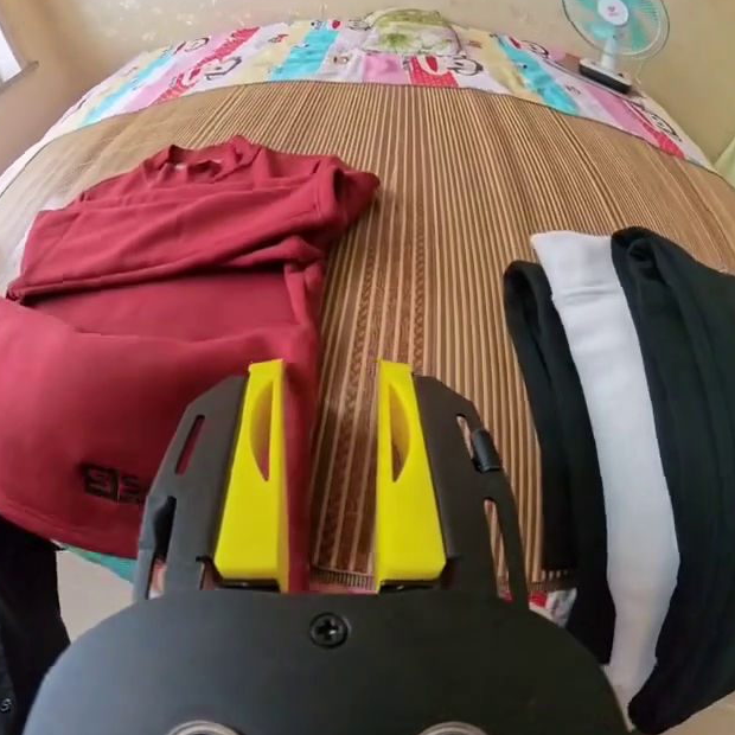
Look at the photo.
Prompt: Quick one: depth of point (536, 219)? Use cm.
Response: About 37.1 centimeters

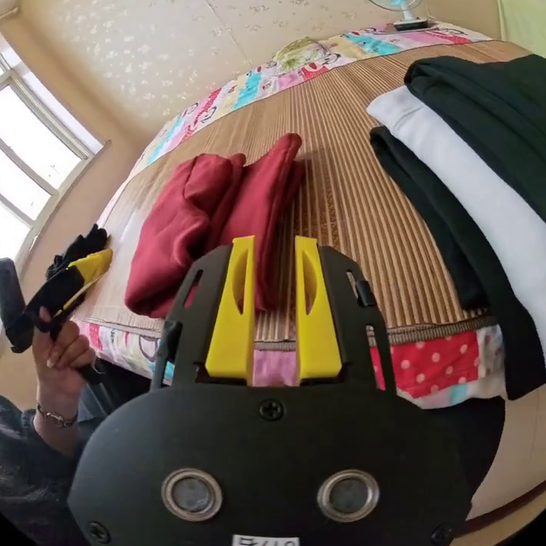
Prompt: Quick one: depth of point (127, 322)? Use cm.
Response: About 37.7 centimeters

